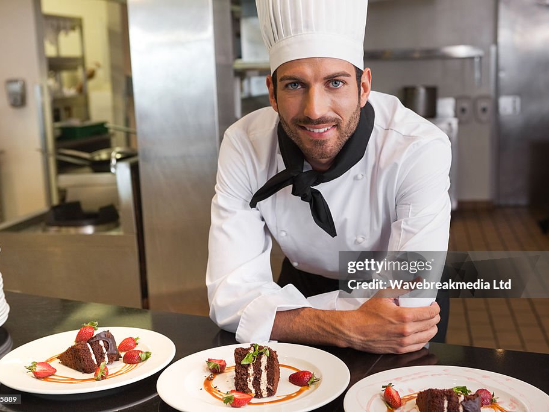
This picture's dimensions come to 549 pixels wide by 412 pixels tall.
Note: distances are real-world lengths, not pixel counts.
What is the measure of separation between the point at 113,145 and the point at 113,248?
11.9ft

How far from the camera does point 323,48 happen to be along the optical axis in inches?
65.6

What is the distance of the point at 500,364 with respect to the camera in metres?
1.37

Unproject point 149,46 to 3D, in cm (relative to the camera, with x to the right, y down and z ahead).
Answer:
(-60, -77, 321)

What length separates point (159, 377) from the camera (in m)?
1.30

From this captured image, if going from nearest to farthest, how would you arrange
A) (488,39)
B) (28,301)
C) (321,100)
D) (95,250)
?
(321,100), (28,301), (95,250), (488,39)

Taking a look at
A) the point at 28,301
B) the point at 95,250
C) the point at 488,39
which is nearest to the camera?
the point at 28,301

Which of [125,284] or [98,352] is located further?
[125,284]

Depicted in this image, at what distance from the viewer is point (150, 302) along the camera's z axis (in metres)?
3.57

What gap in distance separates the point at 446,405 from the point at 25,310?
4.08 ft

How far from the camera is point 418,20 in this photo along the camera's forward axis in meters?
6.77

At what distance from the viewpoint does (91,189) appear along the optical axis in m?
3.77

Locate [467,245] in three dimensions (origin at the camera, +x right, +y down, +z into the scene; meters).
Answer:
(1.64, 0.33, 5.60)

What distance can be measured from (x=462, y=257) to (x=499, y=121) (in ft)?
18.5

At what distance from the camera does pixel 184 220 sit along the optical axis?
340 cm

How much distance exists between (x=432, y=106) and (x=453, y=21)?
0.91m

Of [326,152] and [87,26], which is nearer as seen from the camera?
[326,152]

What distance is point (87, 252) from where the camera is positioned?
3543 mm

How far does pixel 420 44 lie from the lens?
6.79 metres

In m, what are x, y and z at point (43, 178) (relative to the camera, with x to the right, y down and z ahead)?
(-1.86, -0.22, 5.33)

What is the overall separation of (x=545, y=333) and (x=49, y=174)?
3.84m

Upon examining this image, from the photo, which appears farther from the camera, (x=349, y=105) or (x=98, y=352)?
(x=349, y=105)

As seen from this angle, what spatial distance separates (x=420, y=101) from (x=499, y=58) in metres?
0.99
